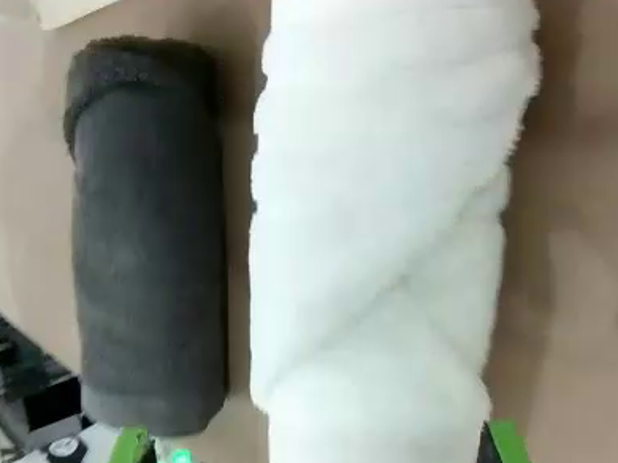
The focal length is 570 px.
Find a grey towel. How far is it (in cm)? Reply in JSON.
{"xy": [148, 237], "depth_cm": 26.6}
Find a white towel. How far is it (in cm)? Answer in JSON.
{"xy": [396, 221], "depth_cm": 15.9}
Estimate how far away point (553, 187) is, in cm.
18.8
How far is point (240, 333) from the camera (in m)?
0.320
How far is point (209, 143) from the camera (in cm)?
27.8
